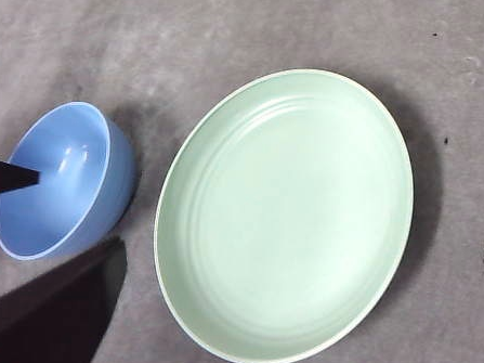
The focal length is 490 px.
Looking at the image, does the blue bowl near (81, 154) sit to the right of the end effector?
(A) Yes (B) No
(B) No
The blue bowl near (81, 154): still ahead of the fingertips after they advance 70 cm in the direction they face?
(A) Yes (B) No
(B) No
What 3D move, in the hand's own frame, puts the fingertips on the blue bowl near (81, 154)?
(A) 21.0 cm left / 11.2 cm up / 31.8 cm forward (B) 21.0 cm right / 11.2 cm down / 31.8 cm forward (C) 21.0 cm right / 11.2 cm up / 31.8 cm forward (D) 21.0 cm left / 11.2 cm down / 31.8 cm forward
(D) 21.0 cm left / 11.2 cm down / 31.8 cm forward
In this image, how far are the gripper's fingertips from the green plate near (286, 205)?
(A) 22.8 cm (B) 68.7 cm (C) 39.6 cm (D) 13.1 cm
(A) 22.8 cm
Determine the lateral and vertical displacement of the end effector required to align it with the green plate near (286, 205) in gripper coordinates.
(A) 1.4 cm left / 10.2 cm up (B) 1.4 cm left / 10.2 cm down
(B) 1.4 cm left / 10.2 cm down
